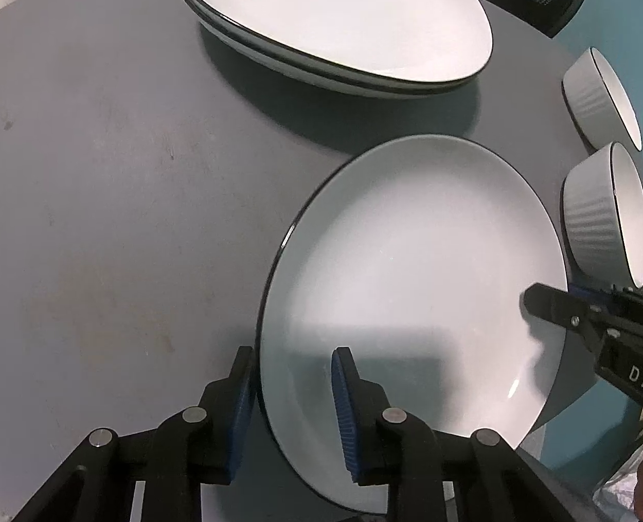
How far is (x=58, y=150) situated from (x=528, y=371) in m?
0.26

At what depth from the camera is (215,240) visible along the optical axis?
0.386 ft

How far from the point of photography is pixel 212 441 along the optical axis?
65mm

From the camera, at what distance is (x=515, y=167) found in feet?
0.55

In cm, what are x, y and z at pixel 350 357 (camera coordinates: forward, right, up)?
(10.8, 1.1, -3.4)

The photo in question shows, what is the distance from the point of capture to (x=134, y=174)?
0.359 feet

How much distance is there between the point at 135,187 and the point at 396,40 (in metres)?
0.15

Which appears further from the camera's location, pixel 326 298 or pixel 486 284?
pixel 486 284

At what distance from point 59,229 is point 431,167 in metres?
0.16

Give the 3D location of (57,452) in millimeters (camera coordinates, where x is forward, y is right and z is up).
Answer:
(88, -121, -88)

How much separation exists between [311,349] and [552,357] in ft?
0.47

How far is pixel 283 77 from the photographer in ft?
0.44

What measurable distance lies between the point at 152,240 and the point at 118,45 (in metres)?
0.11

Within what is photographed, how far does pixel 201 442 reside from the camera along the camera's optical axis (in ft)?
0.21

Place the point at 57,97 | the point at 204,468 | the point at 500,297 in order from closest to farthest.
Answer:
the point at 204,468, the point at 57,97, the point at 500,297

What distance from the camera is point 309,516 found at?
126 mm

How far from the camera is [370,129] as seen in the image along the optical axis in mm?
143

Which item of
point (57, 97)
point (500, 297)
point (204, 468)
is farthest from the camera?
point (500, 297)

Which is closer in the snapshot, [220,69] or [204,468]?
[204,468]

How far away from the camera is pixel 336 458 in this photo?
117 mm

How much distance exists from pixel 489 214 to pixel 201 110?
5.74 inches

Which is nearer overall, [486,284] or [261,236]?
[261,236]

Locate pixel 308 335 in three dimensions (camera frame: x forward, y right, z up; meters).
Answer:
(0.120, -0.005, -0.029)
